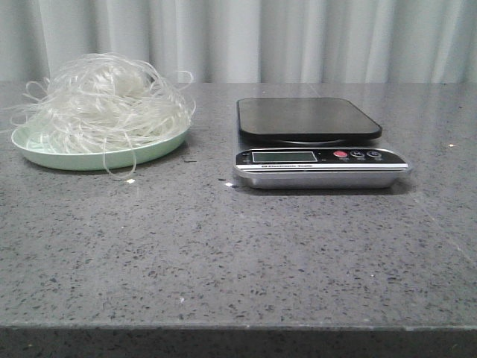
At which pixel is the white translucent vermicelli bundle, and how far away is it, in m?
(101, 103), 0.343 m
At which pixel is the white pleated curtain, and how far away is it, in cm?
(220, 42), 80.4 cm
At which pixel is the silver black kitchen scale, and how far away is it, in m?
(303, 143), 0.343 m
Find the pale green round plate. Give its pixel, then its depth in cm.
(85, 148), 34.4 cm
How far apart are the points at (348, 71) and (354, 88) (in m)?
0.04
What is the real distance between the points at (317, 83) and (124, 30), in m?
0.42
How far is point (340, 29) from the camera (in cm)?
78.5
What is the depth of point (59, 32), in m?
0.73
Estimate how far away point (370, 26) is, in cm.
76.5
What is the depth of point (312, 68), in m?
0.75
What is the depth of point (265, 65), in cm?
81.9
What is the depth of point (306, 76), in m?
0.76
